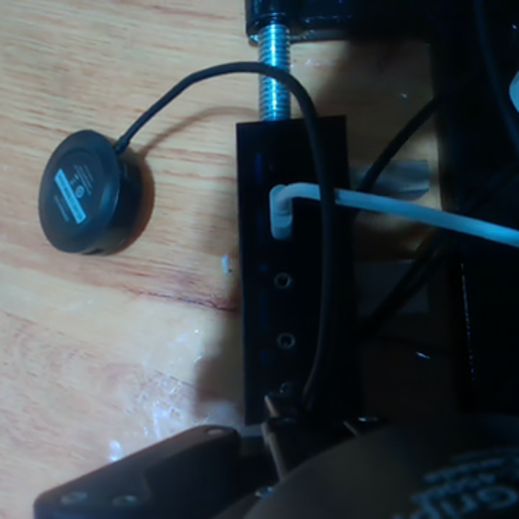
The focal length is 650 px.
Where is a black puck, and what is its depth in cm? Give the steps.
Location: (90, 199)
Edge pixels: (90, 130), (90, 253)
Size in the image = 253 - 130 = 123 px
Real size ~ 5.9 cm
Distance = focal length * real size / size in the image = 650 * 5.9 / 123 = 31.2 cm
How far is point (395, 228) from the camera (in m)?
0.32
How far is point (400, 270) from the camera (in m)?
0.30
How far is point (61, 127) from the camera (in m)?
0.35
